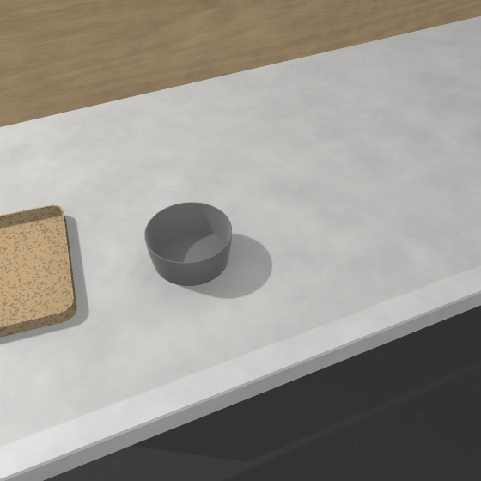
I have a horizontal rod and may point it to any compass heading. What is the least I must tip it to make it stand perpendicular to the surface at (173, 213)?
approximately 4 deg

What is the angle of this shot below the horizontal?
approximately 45 deg

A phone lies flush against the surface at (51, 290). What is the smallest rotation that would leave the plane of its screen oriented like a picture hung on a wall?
approximately 90 deg

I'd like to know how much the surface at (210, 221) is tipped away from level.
approximately 83 deg

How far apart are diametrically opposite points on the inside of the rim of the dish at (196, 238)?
approximately 3.8in

